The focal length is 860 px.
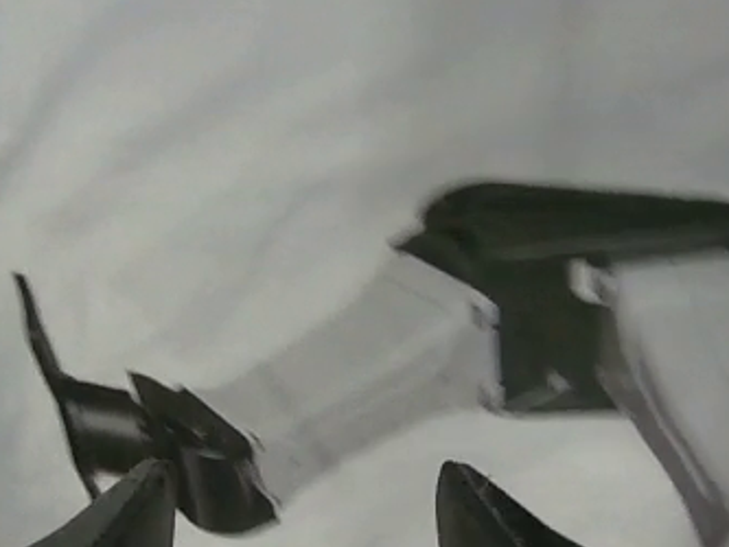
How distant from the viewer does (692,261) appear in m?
0.188

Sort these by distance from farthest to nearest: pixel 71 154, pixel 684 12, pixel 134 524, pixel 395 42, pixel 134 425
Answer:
pixel 134 425
pixel 71 154
pixel 395 42
pixel 684 12
pixel 134 524

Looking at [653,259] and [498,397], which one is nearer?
[653,259]

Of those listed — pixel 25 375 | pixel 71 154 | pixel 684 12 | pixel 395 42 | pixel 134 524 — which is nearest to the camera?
pixel 134 524

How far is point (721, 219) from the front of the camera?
0.599 feet

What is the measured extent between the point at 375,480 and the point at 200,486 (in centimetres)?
7.4

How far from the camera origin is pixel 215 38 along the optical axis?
0.231 metres

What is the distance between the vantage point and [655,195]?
0.188 meters

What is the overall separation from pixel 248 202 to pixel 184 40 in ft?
0.151

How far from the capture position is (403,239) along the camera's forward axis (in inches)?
8.63

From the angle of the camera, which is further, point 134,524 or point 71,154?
point 71,154

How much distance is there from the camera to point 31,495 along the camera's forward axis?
0.346 meters

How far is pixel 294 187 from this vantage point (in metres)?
0.231

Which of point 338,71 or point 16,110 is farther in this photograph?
point 16,110

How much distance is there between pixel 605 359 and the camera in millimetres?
204

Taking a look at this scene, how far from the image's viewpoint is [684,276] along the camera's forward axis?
7.47 inches

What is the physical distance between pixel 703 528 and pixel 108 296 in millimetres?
190

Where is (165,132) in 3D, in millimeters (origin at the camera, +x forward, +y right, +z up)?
(247, -57, 40)

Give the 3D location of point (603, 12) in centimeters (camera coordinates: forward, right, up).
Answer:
(18.3, 4.8, 5.2)

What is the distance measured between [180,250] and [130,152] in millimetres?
33

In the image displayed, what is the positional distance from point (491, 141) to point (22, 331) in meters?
0.197

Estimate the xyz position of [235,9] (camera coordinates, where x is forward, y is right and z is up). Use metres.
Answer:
(0.225, -0.033, 0.067)

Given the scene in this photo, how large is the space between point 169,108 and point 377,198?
6.9 centimetres
